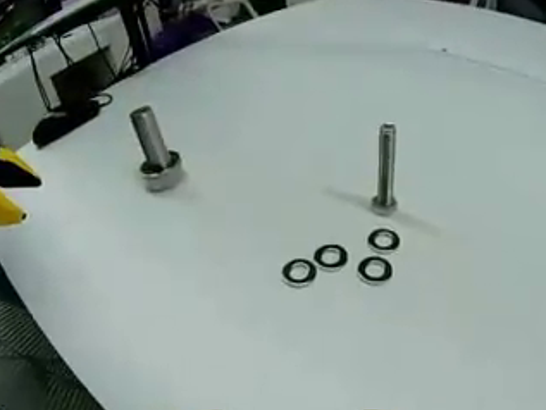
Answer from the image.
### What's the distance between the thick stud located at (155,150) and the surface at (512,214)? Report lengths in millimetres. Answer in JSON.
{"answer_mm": 269}

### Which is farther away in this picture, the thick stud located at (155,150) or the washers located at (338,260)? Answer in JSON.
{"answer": "thick stud"}

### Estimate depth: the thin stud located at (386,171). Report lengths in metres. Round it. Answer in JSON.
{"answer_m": 0.21}

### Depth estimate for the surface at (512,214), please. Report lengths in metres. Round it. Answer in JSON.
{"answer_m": 0.21}

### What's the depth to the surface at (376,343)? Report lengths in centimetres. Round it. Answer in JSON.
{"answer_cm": 16}

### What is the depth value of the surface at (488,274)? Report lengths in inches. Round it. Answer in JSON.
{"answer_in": 7}

